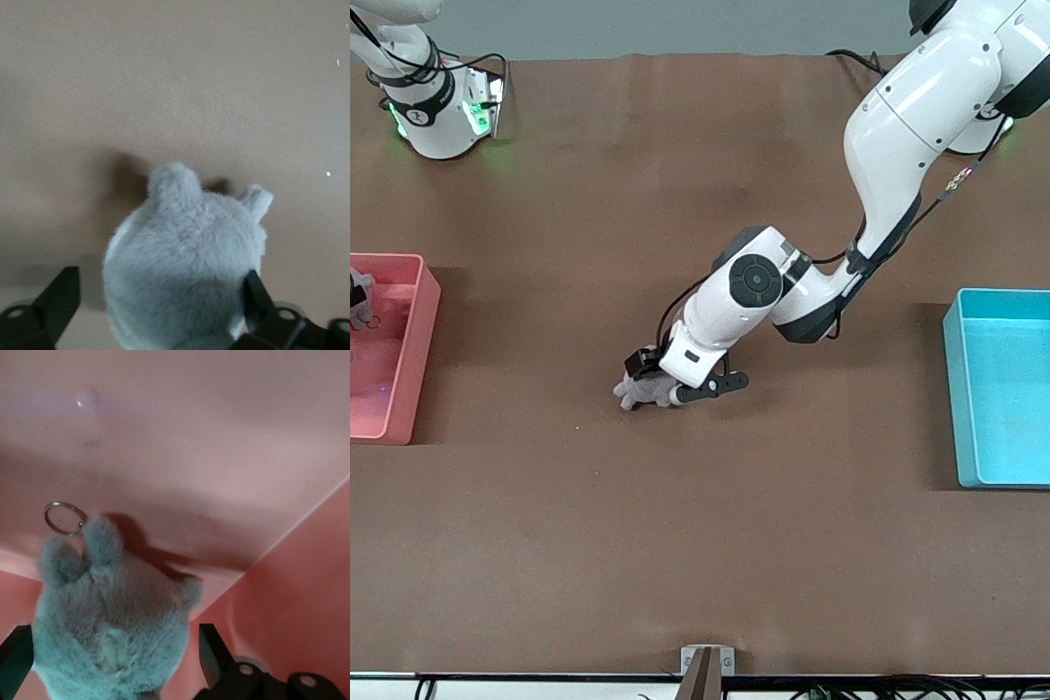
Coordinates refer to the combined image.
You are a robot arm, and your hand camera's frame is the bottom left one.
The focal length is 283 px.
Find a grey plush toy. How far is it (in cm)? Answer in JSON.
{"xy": [110, 627], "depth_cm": 13.1}
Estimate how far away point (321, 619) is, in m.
0.114
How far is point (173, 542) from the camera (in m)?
0.161
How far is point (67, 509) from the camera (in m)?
0.153
